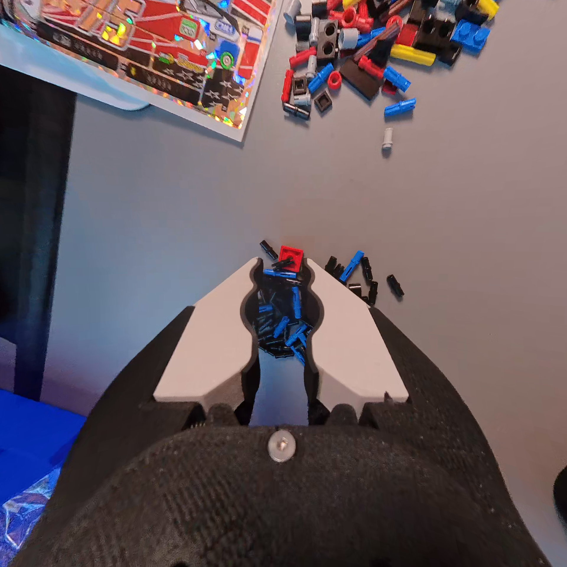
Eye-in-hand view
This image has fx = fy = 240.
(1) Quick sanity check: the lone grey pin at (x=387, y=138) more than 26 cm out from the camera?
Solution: Nope
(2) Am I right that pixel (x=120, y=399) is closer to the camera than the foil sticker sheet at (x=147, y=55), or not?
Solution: Yep
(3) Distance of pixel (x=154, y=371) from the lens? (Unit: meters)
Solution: About 0.069 m
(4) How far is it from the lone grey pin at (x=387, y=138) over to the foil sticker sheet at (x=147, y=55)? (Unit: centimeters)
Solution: About 15.5 cm
